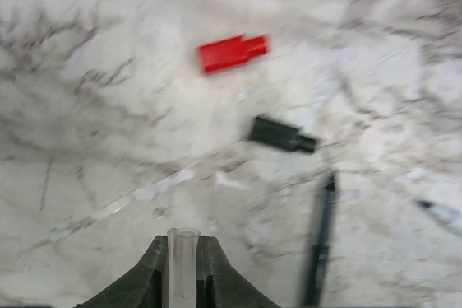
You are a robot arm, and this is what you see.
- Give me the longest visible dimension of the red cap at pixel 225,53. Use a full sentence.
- The estimate for the length of the red cap at pixel 225,53 is 1.3 inches.
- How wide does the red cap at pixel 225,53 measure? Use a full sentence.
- The width of the red cap at pixel 225,53 is 0.5 inches.
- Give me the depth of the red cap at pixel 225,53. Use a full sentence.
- The red cap at pixel 225,53 has a depth from the camera of 6.6 inches.
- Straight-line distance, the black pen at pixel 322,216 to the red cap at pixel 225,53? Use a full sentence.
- The distance of the black pen at pixel 322,216 from the red cap at pixel 225,53 is about 3.8 inches.
